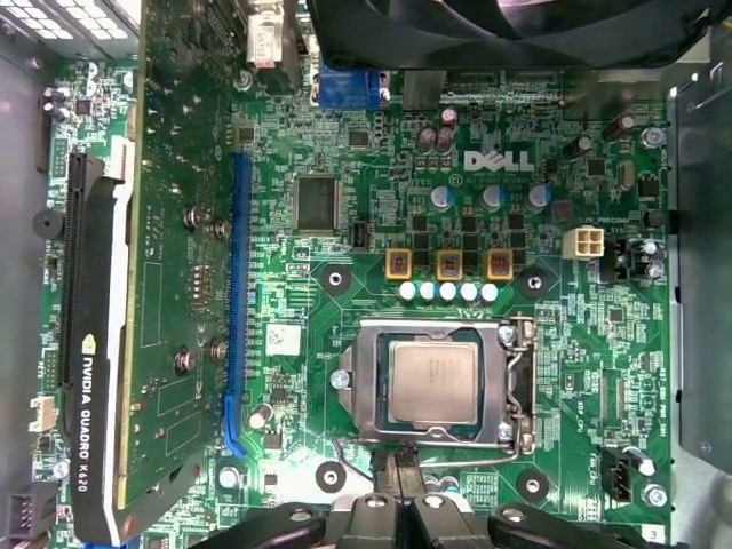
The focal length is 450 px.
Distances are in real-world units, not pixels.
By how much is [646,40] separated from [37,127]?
0.22m

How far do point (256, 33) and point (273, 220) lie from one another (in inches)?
2.58

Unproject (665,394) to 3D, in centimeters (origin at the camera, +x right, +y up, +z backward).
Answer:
(11.1, -4.2, -16.6)

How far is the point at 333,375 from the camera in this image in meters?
0.17

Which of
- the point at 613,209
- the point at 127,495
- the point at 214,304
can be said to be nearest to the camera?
the point at 127,495

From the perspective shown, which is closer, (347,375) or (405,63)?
(405,63)

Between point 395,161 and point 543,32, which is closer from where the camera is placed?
point 543,32

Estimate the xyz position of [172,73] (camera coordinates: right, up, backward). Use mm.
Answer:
(-52, 55, -119)

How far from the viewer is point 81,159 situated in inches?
6.75

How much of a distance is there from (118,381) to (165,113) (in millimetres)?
68

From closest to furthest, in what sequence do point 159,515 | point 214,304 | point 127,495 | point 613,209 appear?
point 127,495, point 159,515, point 214,304, point 613,209

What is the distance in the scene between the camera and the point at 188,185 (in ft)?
0.42

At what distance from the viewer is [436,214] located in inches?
6.83

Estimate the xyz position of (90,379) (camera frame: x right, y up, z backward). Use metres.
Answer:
(-0.065, -0.023, -0.106)

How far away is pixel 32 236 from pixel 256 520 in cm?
15.6

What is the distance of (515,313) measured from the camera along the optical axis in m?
0.17

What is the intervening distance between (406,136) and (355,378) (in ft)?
0.31

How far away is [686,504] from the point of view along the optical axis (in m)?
0.17

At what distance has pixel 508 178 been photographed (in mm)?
173

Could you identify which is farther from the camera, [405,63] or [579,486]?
[579,486]

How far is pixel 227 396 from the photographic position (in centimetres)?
16.0

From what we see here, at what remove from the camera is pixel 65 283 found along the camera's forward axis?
0.17 metres

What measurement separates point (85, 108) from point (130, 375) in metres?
0.14
